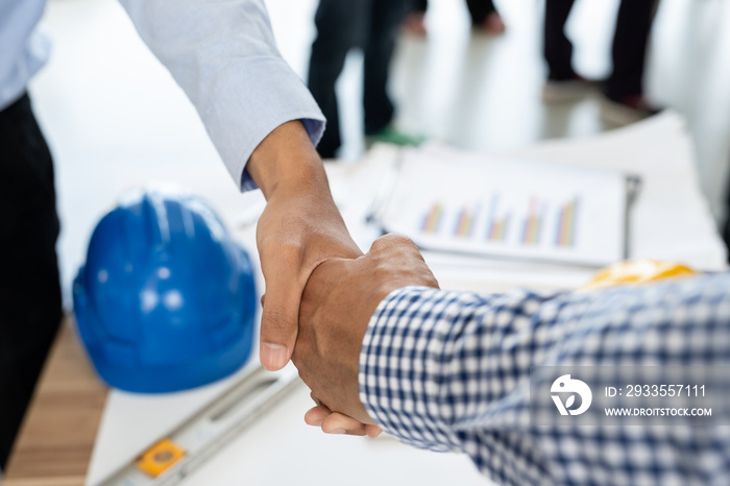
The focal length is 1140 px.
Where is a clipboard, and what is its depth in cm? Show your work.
Pixel: (507, 207)
Edge pixels: (380, 194), (628, 219)
Size in the image = √((628 - 380)² + (219 - 194)²) = 249 px
Real size ≈ 30.4 cm
Depth = focal length × real size / size in the image = 1140 × 30.4 / 249 = 139.2 cm
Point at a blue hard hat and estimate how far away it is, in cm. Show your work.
Pixel: (165, 296)
Edge pixels: (156, 192), (173, 390)
Size in the image = √((173 - 156)² + (390 - 192)²) = 199 px
Real size ≈ 20.0 cm
Depth = focal length × real size / size in the image = 1140 × 20.0 / 199 = 114.6 cm
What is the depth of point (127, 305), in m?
1.130
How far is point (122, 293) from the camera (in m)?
1.129
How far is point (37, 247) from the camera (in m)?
1.417
